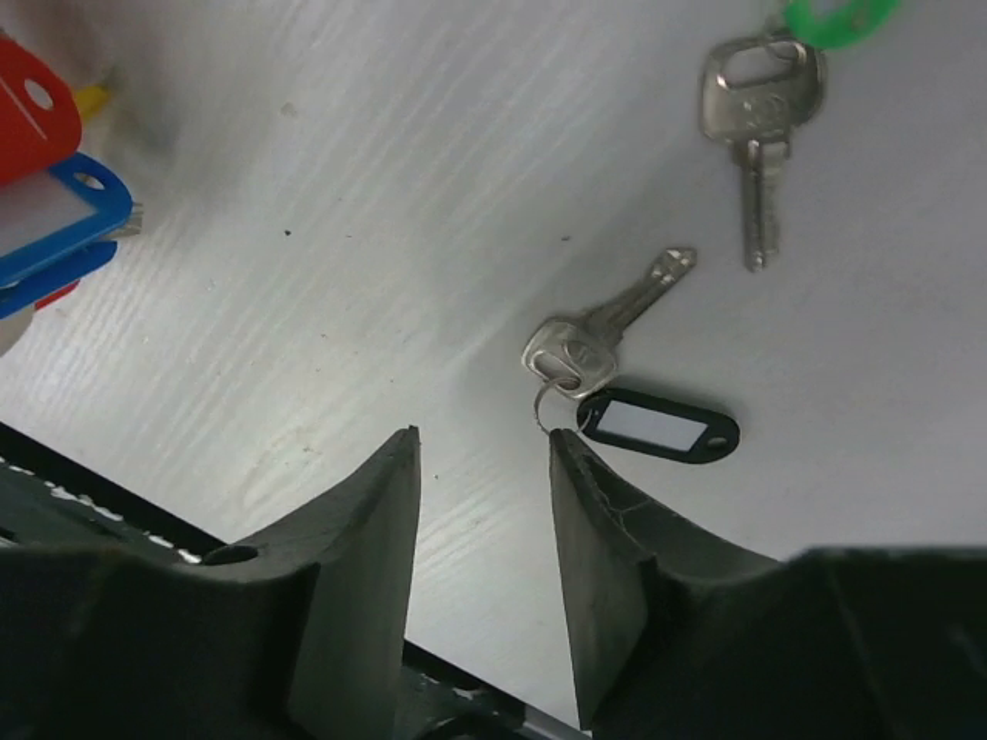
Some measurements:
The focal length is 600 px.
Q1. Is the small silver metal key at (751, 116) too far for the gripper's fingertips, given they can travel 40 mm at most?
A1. yes

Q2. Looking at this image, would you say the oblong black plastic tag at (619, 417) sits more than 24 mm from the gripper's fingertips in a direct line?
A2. yes

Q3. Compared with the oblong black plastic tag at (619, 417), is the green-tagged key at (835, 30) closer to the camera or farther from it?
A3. closer

